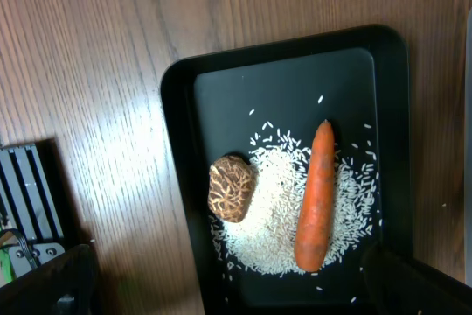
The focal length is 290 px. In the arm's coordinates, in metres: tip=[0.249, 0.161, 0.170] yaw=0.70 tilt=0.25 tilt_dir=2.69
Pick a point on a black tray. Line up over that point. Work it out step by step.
Black tray: pixel (345, 66)
Where the gripper would land: (249, 152)
Gap right in the image ≈ 0.079 m
Gap up in the image ≈ 0.078 m
Image right, in the arm's axes = (cos(yaw), sin(yaw)) = (cos(0.70), sin(0.70)) = (0.765, 0.644)
Image up, in the arm's axes = (-sin(yaw), cos(yaw)) = (-0.644, 0.765)
Move = gap right × image right + gap up × image up = 0.079 × (0.765, 0.644) + 0.078 × (-0.644, 0.765) = (0.010, 0.111) m
New position = tip + move = (0.249, 0.161) + (0.010, 0.111) = (0.259, 0.272) m
Length of the move = √(0.010² + 0.111²) = 0.111 m
Lined up to begin with (within 0.02 m)? 0.111 ≥ 0.02, so no
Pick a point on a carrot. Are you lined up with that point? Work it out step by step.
Carrot: pixel (314, 221)
Where the gripper would land: (249, 152)
Gap right in the image ≈ 0.059 m
Gap up in the image ≈ -0.056 m
Image right, in the arm's axes = (cos(yaw), sin(yaw)) = (cos(0.70), sin(0.70)) = (0.765, 0.644)
Image up, in the arm's axes = (-sin(yaw), cos(yaw)) = (-0.644, 0.765)
Move = gap right × image right + gap up × image up = 0.059 × (0.765, 0.644) + (-0.056) × (-0.644, 0.765) = (0.081, -0.005) m
New position = tip + move = (0.249, 0.161) + (0.081, -0.005) = (0.330, 0.156) m
Length of the move = √(0.081² + (-0.005)²) = 0.081 m
Lined up (within 0.02 m)? 0.081 ≥ 0.02, so no
